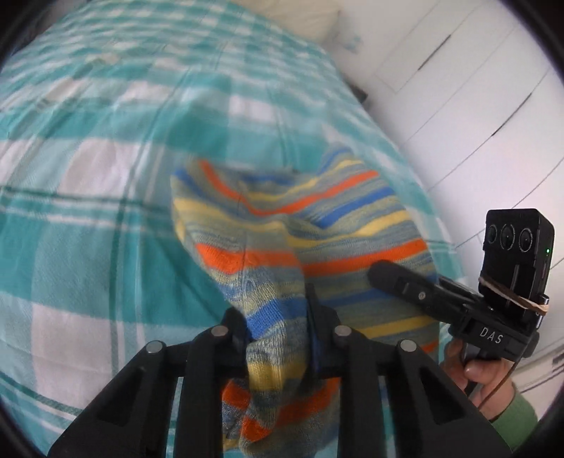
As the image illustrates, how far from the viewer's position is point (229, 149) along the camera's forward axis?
0.230 metres

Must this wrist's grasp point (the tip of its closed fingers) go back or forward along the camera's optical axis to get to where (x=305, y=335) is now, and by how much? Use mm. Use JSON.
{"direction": "back", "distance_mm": 52}

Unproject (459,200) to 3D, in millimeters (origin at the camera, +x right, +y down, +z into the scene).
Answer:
(1001, -180, 892)

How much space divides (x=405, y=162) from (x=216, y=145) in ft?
1.854

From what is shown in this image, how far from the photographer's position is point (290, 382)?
0.225ft

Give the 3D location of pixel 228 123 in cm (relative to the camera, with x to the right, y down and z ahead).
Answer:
(-6.6, -14.4, 25.5)

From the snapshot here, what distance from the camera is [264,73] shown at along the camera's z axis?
46.6 cm

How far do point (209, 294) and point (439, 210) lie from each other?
4.325ft

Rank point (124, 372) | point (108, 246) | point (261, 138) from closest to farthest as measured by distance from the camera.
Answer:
point (124, 372), point (108, 246), point (261, 138)

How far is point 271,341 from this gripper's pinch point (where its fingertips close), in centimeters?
6.0

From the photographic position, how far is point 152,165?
0.171 metres

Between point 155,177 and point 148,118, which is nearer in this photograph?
point 155,177

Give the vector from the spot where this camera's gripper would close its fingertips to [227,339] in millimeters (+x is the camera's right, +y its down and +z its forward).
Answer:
(-18, 4, -60)

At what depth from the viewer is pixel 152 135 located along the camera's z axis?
18.6cm

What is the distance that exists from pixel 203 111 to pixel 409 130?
4.823 ft

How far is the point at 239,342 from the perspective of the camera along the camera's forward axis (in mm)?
70

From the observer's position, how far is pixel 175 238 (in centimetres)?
15.5

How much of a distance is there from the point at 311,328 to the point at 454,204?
1299mm

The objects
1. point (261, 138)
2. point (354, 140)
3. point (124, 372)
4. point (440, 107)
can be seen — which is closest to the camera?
point (124, 372)

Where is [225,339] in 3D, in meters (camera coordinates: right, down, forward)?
(-0.019, 0.038, 0.070)

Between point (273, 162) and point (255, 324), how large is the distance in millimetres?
211

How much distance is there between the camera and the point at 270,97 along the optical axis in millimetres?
354

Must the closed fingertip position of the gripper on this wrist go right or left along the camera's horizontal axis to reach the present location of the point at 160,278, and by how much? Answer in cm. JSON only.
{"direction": "left", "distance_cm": 8.5}

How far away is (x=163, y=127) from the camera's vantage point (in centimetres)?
19.7

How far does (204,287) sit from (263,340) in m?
0.093

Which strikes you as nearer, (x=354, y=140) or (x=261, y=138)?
(x=261, y=138)
